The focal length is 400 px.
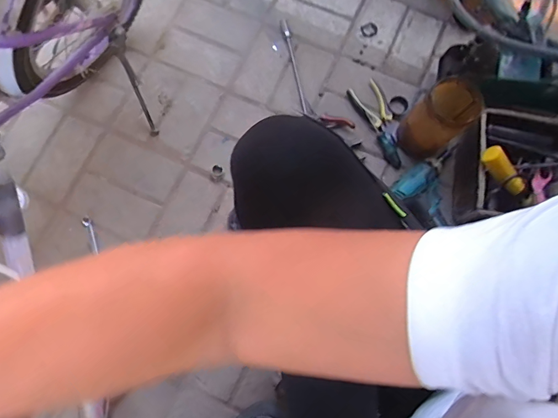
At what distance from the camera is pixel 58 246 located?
31.40 inches

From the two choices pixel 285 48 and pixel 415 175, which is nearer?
pixel 415 175

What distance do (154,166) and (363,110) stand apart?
0.47 meters

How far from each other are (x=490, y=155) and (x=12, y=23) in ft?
2.64

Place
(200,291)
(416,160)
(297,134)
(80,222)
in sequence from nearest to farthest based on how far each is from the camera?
(200,291)
(297,134)
(80,222)
(416,160)

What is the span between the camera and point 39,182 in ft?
2.64

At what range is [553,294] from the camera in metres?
0.17

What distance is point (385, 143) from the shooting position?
876 mm

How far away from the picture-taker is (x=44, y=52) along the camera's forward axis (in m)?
0.72

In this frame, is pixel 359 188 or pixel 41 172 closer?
pixel 359 188

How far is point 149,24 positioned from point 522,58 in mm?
784

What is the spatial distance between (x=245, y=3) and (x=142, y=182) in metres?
0.50

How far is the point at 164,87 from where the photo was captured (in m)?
0.89

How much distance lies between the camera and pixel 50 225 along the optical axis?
0.79 meters

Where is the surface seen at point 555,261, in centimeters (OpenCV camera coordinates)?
(11.5, 2.2, 17.6)

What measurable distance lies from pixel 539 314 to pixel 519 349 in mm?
18

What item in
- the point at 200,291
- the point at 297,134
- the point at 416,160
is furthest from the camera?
the point at 416,160

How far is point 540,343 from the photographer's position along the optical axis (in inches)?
7.01

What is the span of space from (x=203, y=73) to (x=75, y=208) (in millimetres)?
412

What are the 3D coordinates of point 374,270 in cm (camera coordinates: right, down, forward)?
(5.0, 3.2, 21.5)

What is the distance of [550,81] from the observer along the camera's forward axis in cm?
81.9

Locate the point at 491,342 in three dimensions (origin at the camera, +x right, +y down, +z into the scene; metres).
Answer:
(0.093, 0.059, 0.183)

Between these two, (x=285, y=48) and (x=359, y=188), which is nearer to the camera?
(x=359, y=188)
